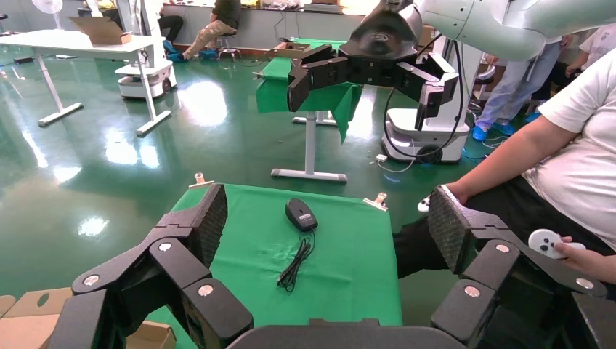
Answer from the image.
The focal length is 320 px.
what is distance of the seated person at (574, 167) to the camera
In centimetres, please. Reply in plain English.
Approximately 59.1 cm.
How far back from the lens is the black mouse at (301, 214) (centimetres)? Reply in plain English.
About 83.1 cm from the camera.
If I'm looking through this camera, how far away is the spot at pixel (313, 269) (centimetres)? Reply in plain English.
It's roughly 71.3 cm from the lens.
Based on this photo, what's the distance between the seated person at (574, 167) and the spot at pixel (42, 246) (centimetres)? Reply in plain English.
Around 203.6 cm.
how much behind the spot at pixel (223, 294) is the spot at pixel (261, 270)
In centimetres, please. Reply in plain English.
61.9 cm behind.
Can you tell me whether the spot at pixel (17, 241) or the spot at pixel (573, 209) is closer to the camera? Reply in plain English.
The spot at pixel (573, 209), it seems.
